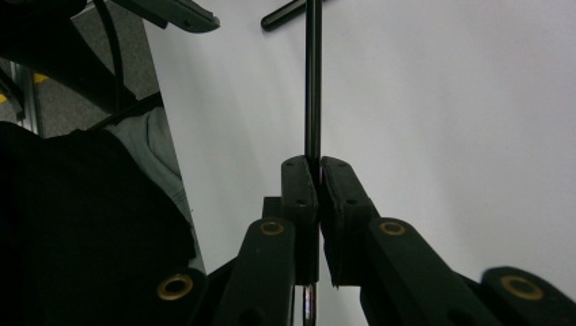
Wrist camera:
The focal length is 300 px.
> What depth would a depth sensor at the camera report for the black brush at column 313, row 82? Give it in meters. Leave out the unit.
0.092
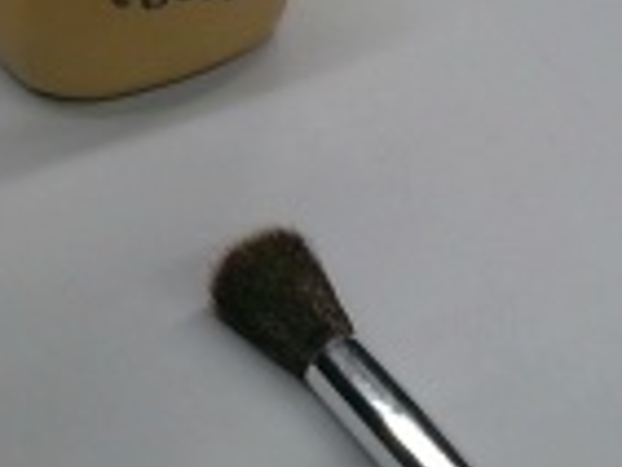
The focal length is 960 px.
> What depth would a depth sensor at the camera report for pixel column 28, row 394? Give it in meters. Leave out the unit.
0.183
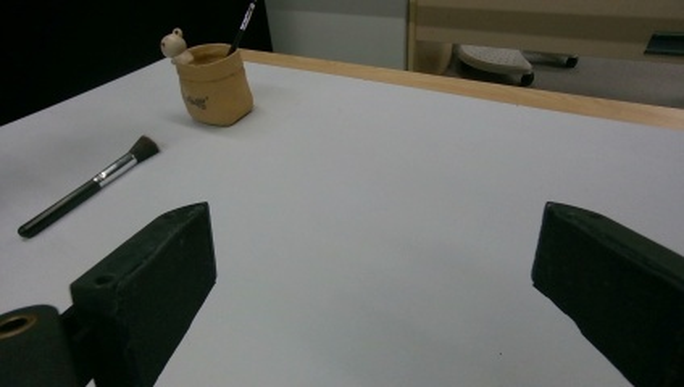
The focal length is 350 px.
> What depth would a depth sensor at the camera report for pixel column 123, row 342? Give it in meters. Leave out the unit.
0.061
